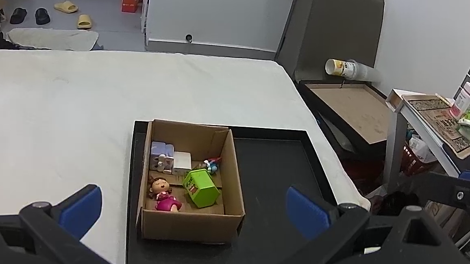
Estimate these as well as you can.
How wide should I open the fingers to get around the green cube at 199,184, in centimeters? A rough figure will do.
5
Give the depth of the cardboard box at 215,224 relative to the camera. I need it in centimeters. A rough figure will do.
42
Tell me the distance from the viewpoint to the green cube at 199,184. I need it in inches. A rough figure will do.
20
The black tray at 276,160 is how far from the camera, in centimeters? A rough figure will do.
67
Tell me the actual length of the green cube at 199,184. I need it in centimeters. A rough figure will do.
7
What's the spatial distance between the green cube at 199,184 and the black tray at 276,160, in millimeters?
241
